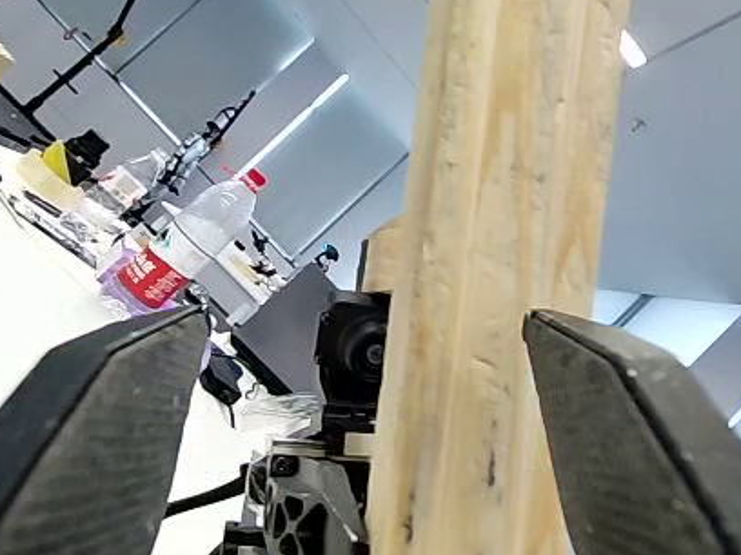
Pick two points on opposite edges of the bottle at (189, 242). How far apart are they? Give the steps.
True size ~ 8.2 cm
Opposite edges: (171, 221), (206, 263)
Size in pixels = sqrt((206 - 171)**2 + (263 - 221)**2) = 55 px
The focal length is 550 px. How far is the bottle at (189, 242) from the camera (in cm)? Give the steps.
Depth = focal length * true size / size in pixels = 550 * 8.2 / 55 = 82.0 cm
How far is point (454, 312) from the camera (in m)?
0.115
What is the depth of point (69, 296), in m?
0.775
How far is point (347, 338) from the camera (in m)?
0.206
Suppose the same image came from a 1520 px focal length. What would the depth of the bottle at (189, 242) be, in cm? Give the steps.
Depth = focal length * true size / size in pixels = 1520 * 8.2 / 55 = 226.6 cm
